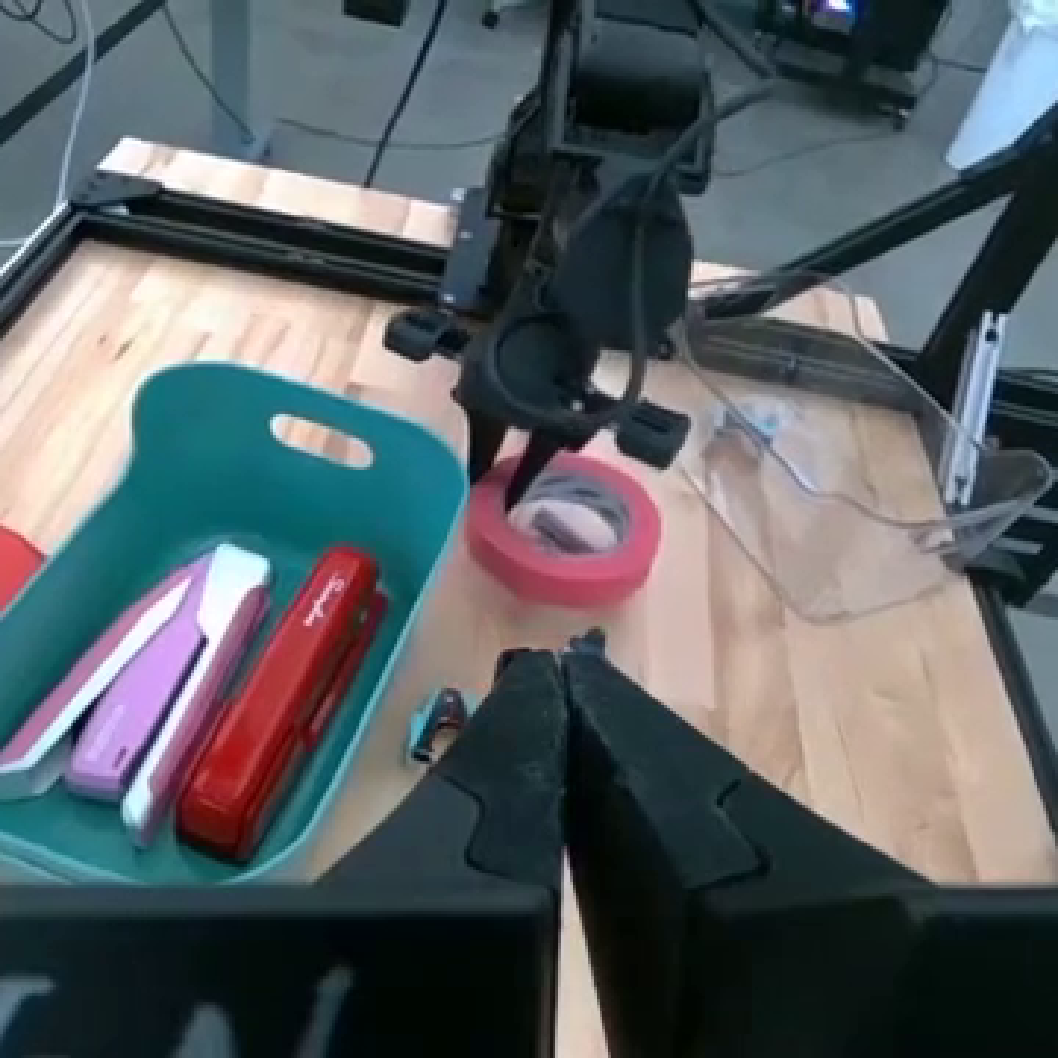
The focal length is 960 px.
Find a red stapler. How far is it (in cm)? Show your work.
Pixel: (277, 706)
Edge pixels: (201, 846), (368, 556)
Apparent span = sqrt((368 - 201)^2 + (846 - 556)^2) = 335 px
Real span: about 16.6 cm
Depth = focal length * real span / apparent span = 960 * 16.6 / 335 = 47.6 cm
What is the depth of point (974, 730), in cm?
59.1
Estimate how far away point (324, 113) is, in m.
2.960
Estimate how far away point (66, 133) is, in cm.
262.5
